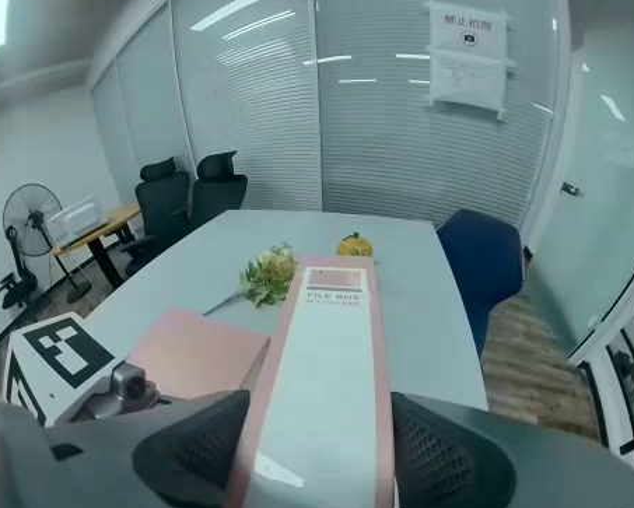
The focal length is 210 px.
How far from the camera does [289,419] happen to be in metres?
0.067

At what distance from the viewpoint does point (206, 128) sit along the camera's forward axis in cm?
137.2

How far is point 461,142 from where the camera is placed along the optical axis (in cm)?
83.4

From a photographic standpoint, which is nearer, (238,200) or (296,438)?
(296,438)

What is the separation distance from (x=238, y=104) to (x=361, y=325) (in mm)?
1559

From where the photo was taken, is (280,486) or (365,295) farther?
(365,295)

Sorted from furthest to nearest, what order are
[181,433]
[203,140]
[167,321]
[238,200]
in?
[203,140] → [238,200] → [167,321] → [181,433]

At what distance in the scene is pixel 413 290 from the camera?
1.607 feet

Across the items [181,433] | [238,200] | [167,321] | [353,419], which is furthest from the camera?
[238,200]

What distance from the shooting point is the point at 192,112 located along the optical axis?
4.426ft

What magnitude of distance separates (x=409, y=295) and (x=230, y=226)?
773mm

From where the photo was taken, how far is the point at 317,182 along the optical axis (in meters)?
1.246

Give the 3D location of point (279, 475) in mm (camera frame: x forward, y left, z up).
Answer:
(49, 13, -76)

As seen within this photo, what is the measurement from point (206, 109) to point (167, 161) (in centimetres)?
61.5

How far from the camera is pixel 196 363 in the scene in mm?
275

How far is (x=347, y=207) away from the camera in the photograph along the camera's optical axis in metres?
1.245

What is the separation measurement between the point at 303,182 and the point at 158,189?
1288 mm

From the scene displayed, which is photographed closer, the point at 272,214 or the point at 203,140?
the point at 272,214

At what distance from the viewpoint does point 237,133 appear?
129.8 centimetres

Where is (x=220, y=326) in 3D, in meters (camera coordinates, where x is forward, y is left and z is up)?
(0.338, 0.172, -0.125)

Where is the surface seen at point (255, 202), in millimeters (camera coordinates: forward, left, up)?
(1512, 443, 383)

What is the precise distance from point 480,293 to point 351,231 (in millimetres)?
633

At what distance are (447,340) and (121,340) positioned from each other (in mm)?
733
